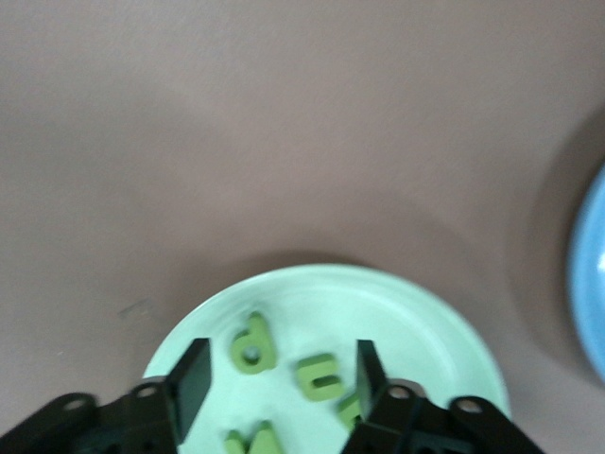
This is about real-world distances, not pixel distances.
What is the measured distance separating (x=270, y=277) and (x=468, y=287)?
0.367 ft

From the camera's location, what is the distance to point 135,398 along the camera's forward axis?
0.360ft

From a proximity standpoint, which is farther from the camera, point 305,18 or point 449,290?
point 449,290

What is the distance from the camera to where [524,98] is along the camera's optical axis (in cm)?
18.8

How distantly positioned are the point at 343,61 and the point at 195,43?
0.07m

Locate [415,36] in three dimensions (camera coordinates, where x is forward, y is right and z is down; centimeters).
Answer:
(18.3, 5.5, -9.8)

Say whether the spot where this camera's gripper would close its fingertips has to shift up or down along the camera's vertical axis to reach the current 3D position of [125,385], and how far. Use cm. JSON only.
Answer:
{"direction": "down", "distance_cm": 2.8}

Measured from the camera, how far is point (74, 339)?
20.8cm

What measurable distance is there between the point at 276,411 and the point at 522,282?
156mm

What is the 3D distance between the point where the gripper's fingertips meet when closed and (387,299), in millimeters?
65

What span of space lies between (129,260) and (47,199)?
5.4 centimetres

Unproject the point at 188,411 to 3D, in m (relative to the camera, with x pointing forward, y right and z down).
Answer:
(0.130, -0.042, 0.065)

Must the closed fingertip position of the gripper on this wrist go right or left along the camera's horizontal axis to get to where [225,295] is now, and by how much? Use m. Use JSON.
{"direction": "left", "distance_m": 0.028}

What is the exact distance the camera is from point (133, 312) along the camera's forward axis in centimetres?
20.6

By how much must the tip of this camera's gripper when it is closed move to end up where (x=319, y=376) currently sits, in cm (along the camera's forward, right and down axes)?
(3.4, 1.8, 1.7)

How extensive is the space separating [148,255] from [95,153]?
0.198 feet

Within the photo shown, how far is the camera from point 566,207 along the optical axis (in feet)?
0.65

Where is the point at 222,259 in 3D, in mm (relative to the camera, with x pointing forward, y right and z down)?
(201, -45, 16)

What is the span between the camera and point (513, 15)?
0.18 metres

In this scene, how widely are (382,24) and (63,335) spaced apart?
0.793ft

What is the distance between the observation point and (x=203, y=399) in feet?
0.49

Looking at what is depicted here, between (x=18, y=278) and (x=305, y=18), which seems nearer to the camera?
(x=305, y=18)

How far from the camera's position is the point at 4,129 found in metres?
0.19

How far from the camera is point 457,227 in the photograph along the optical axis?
19.9cm
